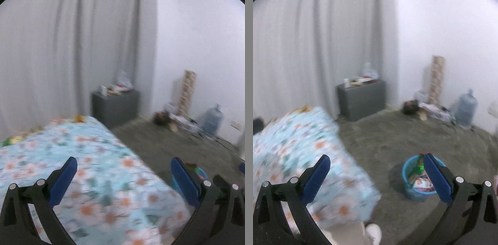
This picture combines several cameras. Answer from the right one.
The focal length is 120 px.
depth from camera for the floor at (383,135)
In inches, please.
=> Somewhere near 46.0 in.
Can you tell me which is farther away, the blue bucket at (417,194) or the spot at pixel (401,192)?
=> I'd go with the spot at pixel (401,192).
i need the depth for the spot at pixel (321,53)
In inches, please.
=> The spot at pixel (321,53) sits about 39.7 in away.
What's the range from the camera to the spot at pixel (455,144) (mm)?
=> About 1003 mm from the camera.
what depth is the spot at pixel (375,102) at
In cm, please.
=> I'd estimate 150.5 cm.
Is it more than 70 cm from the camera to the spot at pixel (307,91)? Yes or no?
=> yes
